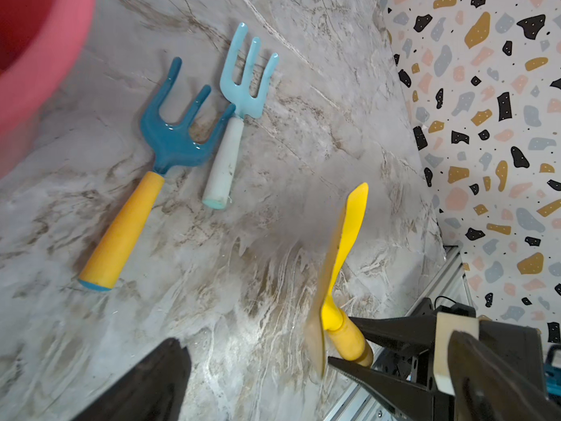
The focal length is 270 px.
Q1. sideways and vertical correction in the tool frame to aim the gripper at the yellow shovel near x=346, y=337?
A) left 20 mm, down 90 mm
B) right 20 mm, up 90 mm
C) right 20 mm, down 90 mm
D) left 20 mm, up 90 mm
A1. C) right 20 mm, down 90 mm

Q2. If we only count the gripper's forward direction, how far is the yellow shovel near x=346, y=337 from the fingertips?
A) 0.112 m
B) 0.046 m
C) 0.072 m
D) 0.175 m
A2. C) 0.072 m

